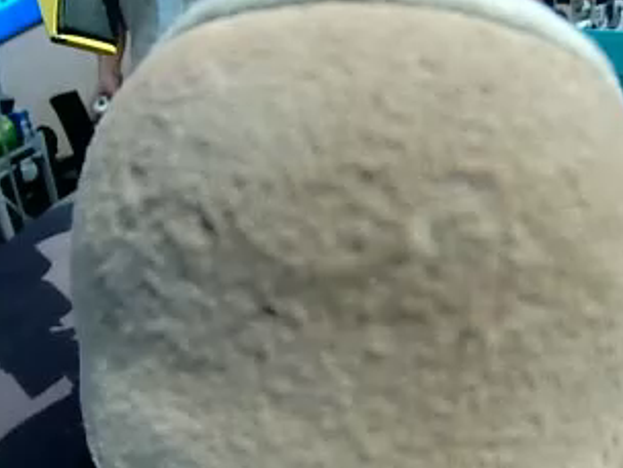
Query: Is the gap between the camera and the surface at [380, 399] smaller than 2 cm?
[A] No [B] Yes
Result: [A] No
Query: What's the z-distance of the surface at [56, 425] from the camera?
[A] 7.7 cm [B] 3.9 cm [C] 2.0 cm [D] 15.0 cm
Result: [D] 15.0 cm
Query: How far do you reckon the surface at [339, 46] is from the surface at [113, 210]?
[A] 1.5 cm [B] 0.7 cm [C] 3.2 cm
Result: [C] 3.2 cm
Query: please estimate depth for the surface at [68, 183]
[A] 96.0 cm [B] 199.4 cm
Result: [B] 199.4 cm
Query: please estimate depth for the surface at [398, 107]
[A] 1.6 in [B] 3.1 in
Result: [A] 1.6 in
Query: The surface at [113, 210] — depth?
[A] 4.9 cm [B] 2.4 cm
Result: [A] 4.9 cm
